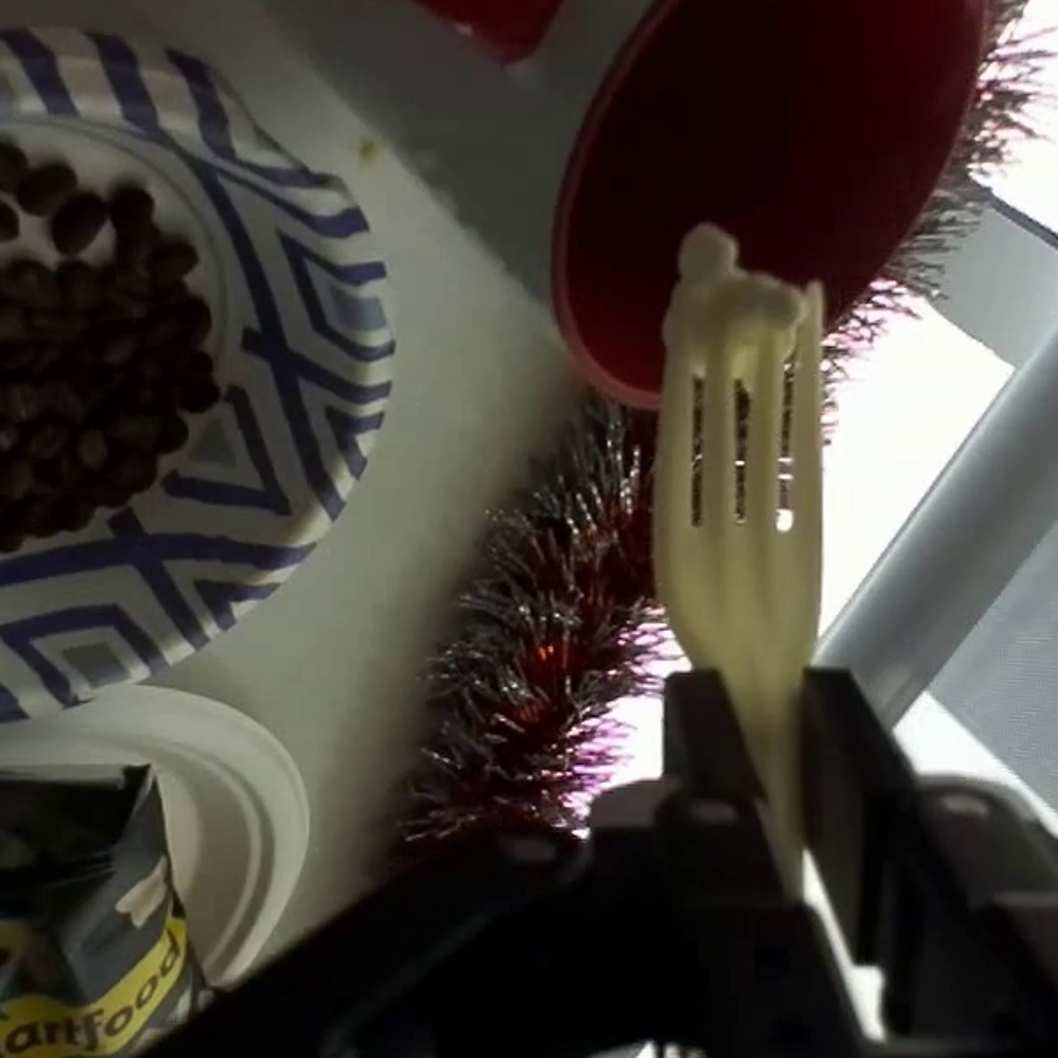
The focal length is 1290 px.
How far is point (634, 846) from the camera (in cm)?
12.8
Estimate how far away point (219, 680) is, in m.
0.38
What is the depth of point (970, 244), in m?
0.52
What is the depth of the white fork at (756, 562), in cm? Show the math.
Actual size ≈ 2.3 cm
Edge pixels: (654, 561), (821, 563)
Apparent size = √((821 − 654)² + (563 − 561)²) = 167 px
Distance from the camera = focal length × actual size / apparent size = 1290 × 2.3 / 167 = 17.8 cm
